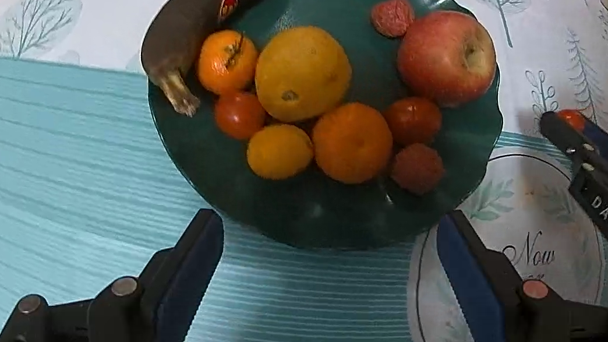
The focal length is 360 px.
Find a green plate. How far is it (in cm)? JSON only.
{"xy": [328, 224], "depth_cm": 19.1}
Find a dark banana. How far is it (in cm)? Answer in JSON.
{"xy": [206, 8], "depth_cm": 20.1}
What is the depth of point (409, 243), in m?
0.216
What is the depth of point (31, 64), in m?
0.207
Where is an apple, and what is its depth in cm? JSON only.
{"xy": [446, 57], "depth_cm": 20.3}
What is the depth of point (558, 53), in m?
0.313
